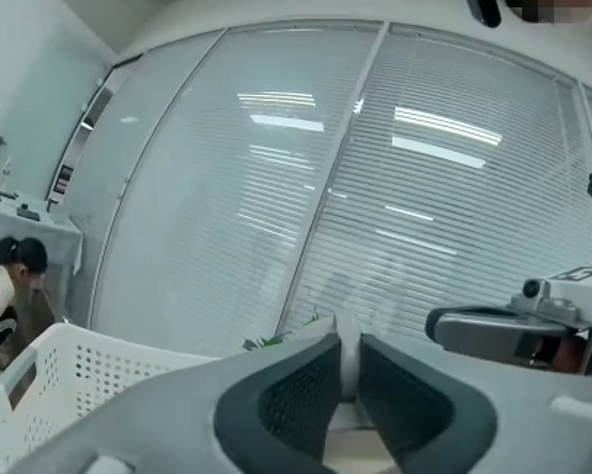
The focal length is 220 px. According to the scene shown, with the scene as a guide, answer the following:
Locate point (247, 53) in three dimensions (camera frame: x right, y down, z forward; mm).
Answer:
(-328, -1007, 1044)

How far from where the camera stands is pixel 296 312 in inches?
26.91

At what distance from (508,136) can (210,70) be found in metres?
1.523

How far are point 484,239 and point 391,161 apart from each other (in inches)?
15.89

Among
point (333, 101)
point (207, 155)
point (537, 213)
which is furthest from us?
point (207, 155)

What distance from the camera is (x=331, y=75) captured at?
815 mm

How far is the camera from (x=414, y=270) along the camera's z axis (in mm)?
582

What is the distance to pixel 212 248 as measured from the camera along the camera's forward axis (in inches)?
32.64

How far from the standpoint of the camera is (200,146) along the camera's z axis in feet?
3.173

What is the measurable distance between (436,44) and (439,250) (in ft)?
3.261

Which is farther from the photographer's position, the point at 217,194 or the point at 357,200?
the point at 217,194

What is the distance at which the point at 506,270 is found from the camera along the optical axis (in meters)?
0.473

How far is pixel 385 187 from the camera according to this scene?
65.6 centimetres

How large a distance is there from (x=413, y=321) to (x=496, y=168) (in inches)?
23.48

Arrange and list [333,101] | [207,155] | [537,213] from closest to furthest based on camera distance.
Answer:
[537,213] → [333,101] → [207,155]

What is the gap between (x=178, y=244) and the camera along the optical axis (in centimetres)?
89.5

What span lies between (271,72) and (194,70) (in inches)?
23.86

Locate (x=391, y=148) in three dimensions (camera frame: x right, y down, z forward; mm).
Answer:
(316, -310, 671)

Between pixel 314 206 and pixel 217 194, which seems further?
pixel 217 194

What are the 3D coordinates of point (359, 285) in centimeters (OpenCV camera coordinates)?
(18.6, 14.7, 63.4)

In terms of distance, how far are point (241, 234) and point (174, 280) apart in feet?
1.175

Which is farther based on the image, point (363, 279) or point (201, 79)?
point (201, 79)

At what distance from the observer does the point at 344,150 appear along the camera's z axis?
28.59 inches
